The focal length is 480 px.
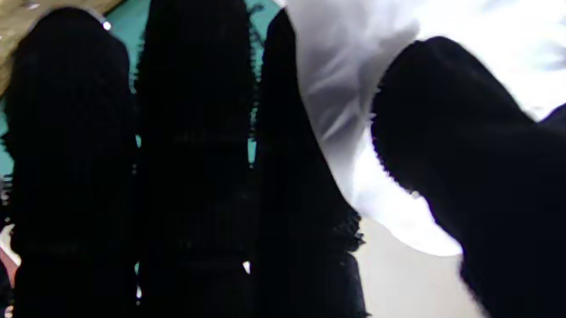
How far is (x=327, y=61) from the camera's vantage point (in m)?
0.100

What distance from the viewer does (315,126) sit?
104 millimetres

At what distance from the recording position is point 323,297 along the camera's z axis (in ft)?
0.322

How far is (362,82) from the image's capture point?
0.101 m

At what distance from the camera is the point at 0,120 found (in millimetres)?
273

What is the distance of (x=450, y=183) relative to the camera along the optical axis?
0.077 m

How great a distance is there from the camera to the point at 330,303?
9.8cm

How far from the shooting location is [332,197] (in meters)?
0.105
